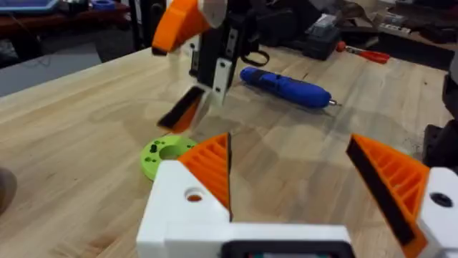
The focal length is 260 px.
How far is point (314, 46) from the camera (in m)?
0.755
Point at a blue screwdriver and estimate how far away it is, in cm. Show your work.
Position in the image: (305, 94)
Edges: (240, 76), (337, 103)
Apparent size = √((337 - 240)² + (103 - 76)²) = 101 px
True size ≈ 22.4 cm
Distance = focal length × true size / apparent size = 260 × 22.4 / 101 = 57.7 cm
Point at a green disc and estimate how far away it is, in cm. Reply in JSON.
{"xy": [169, 146], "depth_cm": 39.9}
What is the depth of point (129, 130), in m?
0.452
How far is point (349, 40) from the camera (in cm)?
100.9
